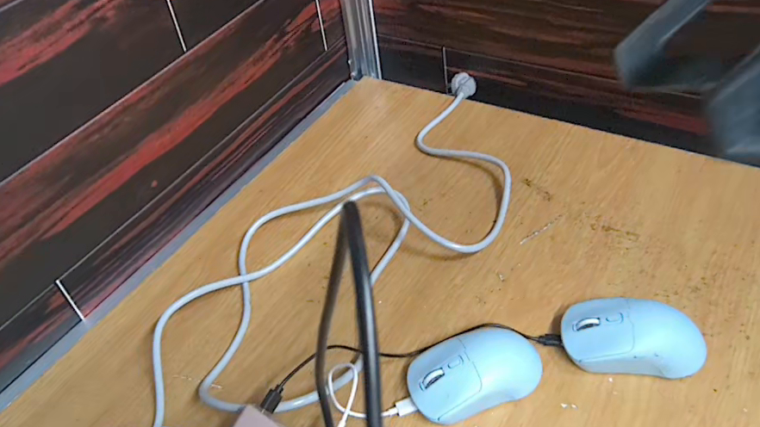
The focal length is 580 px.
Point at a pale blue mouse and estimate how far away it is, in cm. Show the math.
Pixel: (620, 335)
Opposite edges: (631, 372), (637, 300)
Size in the image = sqrt((637 - 631)^2 + (372 - 300)^2) = 72 px
Physical size: about 5.3 cm
Distance = focal length * physical size / size in the image = 580 * 5.3 / 72 = 42.7 cm
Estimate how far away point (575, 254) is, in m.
0.55
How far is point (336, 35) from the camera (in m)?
0.81
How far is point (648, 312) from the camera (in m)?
0.45
